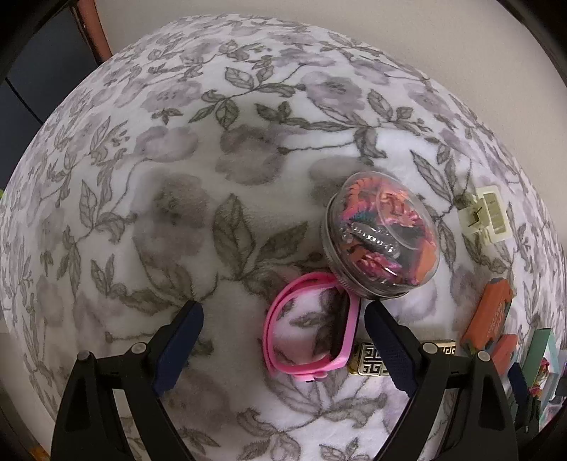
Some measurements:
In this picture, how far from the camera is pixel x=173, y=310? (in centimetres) Roughly 11.7 centimetres
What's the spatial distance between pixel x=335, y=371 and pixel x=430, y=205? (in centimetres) Roughly 14.1 centimetres
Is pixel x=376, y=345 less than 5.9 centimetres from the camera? Nope
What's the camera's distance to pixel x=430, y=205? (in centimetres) Roughly 14.3 centimetres
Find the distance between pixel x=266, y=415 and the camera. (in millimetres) Roughly 103 millimetres
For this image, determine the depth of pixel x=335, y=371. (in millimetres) Roughly 112 millimetres
